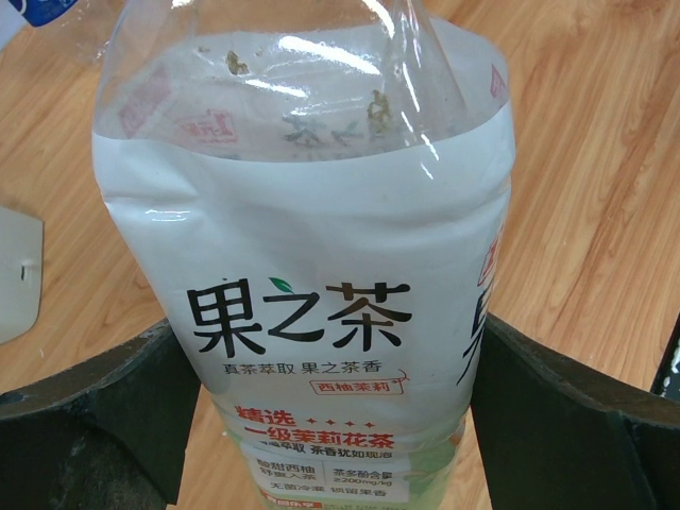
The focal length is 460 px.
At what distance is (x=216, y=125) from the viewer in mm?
76

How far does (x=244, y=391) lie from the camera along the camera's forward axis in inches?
4.35

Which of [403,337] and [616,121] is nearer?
[403,337]

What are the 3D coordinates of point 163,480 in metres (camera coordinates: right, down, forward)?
(-0.041, 0.053, 0.106)

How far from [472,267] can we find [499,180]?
17 mm

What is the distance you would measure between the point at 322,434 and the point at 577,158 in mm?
334

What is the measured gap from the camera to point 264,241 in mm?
81

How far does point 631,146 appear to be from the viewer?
0.360 m

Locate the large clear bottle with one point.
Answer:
(307, 266)

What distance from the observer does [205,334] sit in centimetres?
10.0

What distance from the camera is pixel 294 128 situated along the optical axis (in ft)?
0.246

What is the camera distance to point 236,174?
0.074 m

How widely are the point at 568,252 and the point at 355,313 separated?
298mm

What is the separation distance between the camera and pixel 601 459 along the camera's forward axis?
7.0 centimetres

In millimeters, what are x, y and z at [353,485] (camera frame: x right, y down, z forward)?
(4, 71, 140)

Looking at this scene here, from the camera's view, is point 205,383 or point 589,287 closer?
point 205,383

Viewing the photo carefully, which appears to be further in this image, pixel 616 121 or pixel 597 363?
pixel 616 121

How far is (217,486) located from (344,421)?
0.817 ft
